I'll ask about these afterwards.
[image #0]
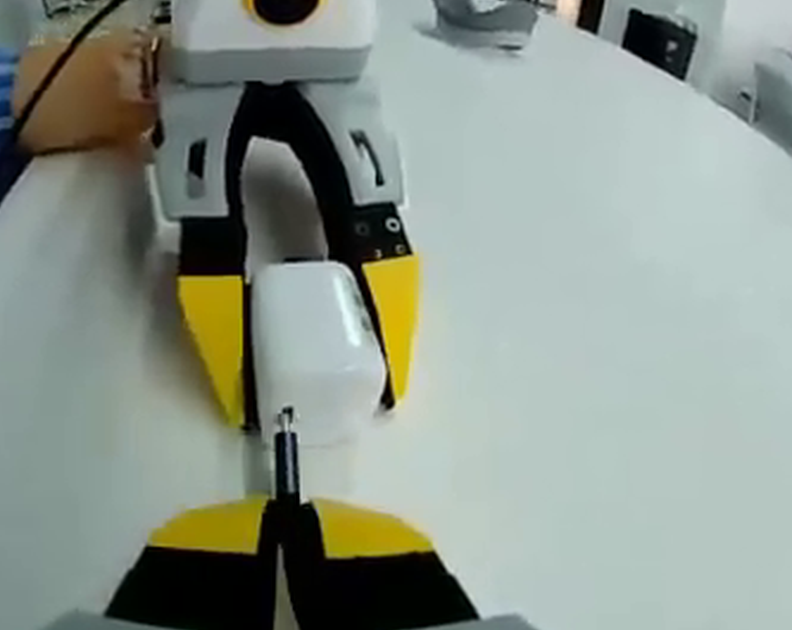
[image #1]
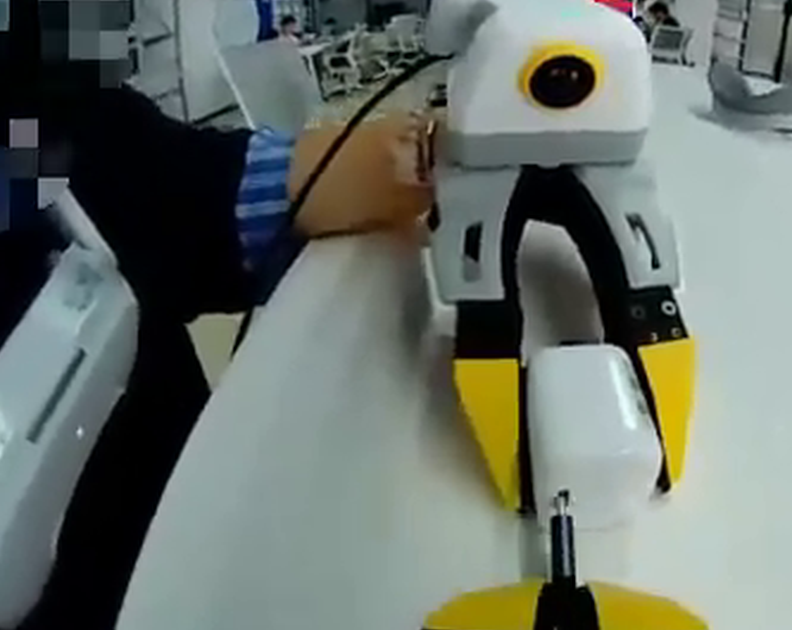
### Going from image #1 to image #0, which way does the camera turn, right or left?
Right

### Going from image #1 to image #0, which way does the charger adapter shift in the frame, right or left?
Left

